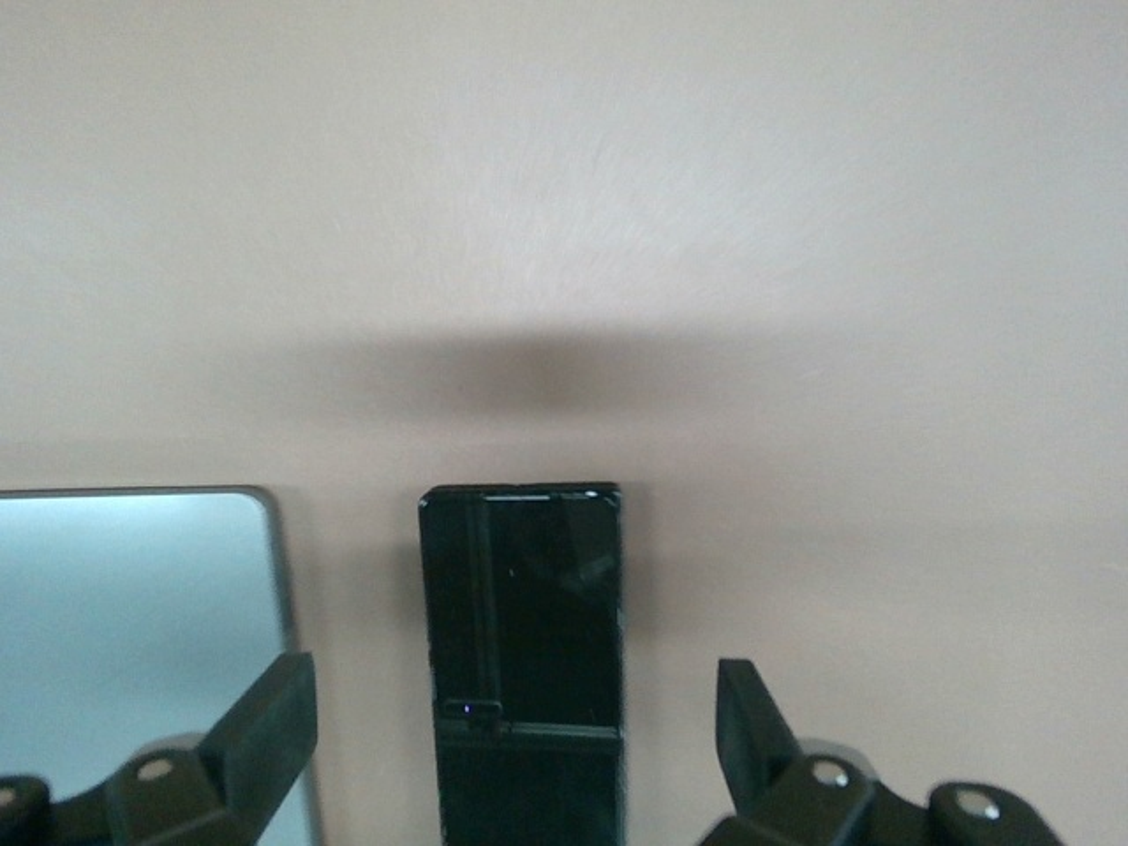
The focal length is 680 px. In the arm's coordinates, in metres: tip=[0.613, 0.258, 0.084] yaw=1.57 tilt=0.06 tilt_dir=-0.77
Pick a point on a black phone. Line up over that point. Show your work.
Black phone: at (522, 559)
Spot straight below the gripper: (543, 567)
Error right in the picture ~ -0.007 m
Error up in the picture ~ 0.003 m
Picture right, in the arm's axes = (cos(yaw), sin(yaw)) = (cos(1.57), sin(1.57)) = (0.001, 1.000)
Picture up, in the arm's axes = (-sin(yaw), cos(yaw)) = (-1.000, 0.001)
Move = error right * picture right + error up * picture up = -0.007 * (0.001, 1.000) + 0.003 * (-1.000, 0.001) = (-0.003, -0.007) m
New position = tip + move = (0.613, 0.258) + (-0.003, -0.007) = (0.610, 0.251) m
Distance to move = sqrt((-0.003)**2 + (-0.007)**2) = 0.008 m
Lined up before the move (within 0.02 m)? 0.008 < 0.02, so yes
